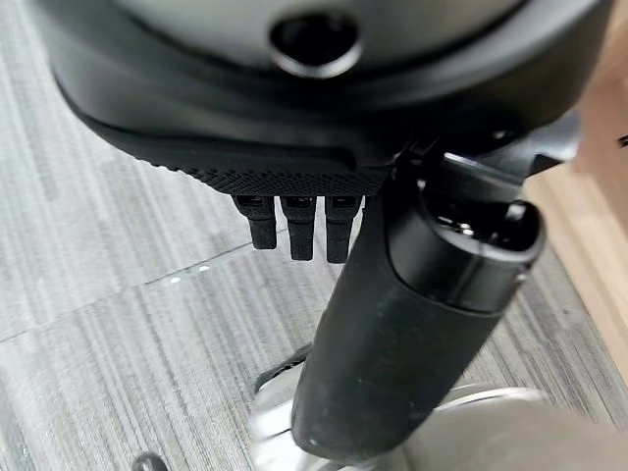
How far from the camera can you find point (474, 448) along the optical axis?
0.488 ft

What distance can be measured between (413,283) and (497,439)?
140mm

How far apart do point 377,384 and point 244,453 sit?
552 millimetres

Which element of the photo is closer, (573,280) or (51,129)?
(51,129)

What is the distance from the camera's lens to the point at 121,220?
0.555 metres

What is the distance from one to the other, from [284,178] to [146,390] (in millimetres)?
586

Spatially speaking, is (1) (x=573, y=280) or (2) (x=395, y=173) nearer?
(2) (x=395, y=173)

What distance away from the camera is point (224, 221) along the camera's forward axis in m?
0.580

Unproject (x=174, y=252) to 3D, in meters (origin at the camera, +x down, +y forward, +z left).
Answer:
(0.010, 0.557, 0.288)

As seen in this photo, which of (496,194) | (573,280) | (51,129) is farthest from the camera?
(573,280)

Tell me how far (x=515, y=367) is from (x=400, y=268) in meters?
0.694

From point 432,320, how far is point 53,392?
26.63 inches

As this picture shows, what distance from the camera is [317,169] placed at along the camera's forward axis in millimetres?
62

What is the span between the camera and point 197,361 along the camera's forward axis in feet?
1.731

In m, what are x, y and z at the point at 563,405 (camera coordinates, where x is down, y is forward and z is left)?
(0.321, 0.608, -0.474)

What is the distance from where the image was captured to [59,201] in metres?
0.547

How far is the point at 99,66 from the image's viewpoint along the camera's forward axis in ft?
0.146

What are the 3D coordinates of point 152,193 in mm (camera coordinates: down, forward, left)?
(-102, 571, 337)

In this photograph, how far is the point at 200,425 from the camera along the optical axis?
1.673ft

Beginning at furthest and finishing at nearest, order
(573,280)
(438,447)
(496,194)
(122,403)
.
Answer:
(573,280)
(122,403)
(438,447)
(496,194)

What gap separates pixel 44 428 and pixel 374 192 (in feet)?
2.275

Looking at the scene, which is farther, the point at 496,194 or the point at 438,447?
the point at 438,447

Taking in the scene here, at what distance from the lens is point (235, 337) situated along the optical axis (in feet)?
1.785
